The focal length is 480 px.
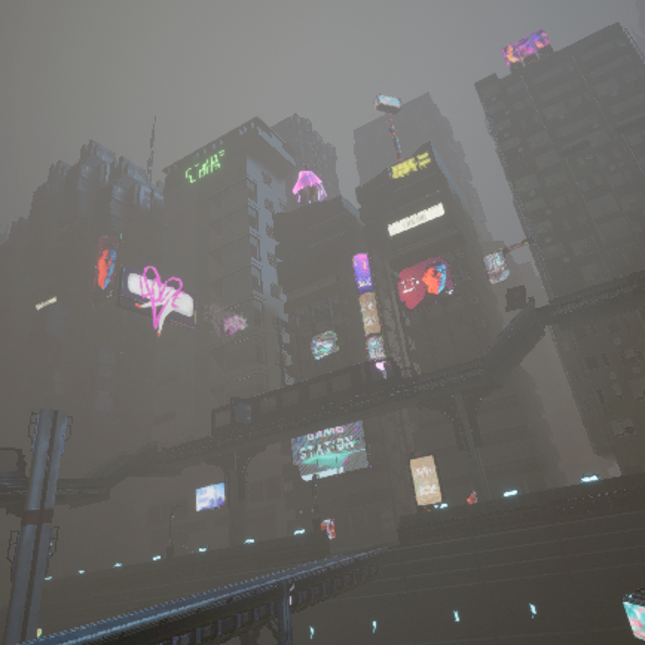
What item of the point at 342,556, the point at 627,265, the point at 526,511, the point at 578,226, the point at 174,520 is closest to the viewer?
the point at 526,511

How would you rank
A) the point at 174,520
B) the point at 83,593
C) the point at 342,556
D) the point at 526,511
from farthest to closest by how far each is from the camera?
the point at 174,520, the point at 83,593, the point at 342,556, the point at 526,511

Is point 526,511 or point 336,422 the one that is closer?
point 526,511

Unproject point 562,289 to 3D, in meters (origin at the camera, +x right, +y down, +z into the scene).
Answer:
(24.33, -3.51, 45.82)

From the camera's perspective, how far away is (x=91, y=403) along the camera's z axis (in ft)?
276

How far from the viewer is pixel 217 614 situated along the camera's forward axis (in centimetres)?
2508

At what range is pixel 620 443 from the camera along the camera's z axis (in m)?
40.4

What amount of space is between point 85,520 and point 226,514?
28.1 meters

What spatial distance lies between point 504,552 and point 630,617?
13.8 meters

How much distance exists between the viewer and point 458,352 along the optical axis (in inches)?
2068

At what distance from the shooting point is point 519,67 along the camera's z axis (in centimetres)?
5770

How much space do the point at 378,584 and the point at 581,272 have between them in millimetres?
34436

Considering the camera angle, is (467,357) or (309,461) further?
(309,461)

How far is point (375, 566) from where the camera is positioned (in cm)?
3867

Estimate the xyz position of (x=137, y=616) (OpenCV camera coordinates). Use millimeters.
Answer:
(-8189, 13038, 24329)

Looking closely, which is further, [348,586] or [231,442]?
[231,442]

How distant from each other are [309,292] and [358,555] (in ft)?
119

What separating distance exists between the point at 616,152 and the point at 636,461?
31.6 metres

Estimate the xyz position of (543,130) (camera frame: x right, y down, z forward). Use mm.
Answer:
(26509, -23170, 52378)

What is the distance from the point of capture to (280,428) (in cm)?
4939

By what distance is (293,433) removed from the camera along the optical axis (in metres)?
50.8

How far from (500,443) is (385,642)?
19912 millimetres

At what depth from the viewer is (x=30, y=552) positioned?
1646 inches
